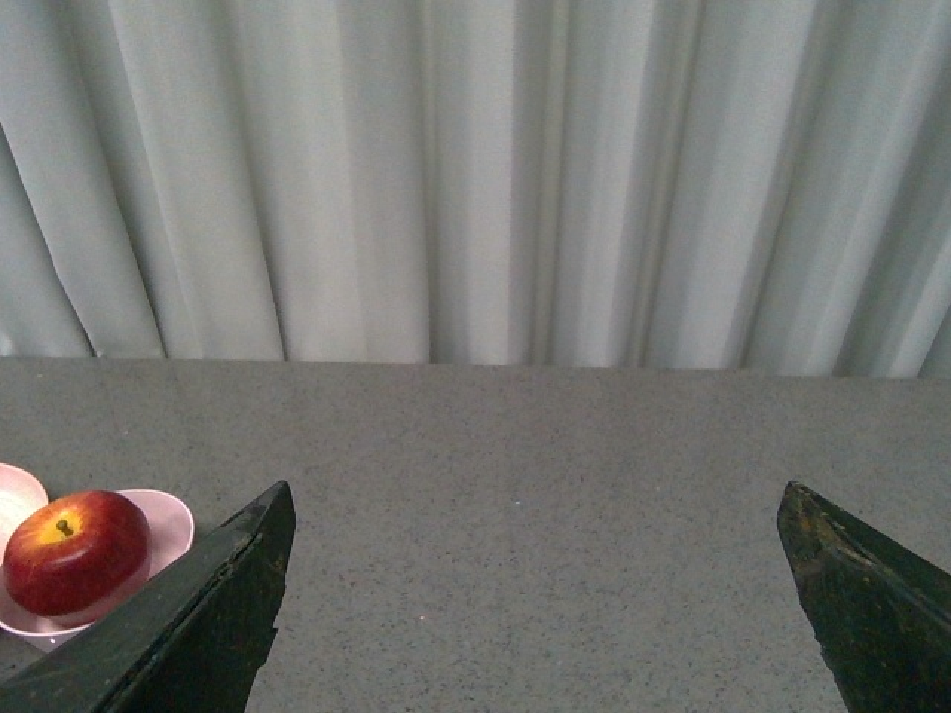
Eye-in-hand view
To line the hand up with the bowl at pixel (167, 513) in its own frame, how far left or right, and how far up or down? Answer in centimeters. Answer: It's 24 cm to the left and 25 cm down.
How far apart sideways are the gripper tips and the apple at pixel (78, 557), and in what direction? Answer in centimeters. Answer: From here, 25 cm to the left.
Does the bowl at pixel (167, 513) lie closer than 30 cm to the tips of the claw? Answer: No
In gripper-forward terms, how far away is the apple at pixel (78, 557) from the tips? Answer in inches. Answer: Around 7 in forward.
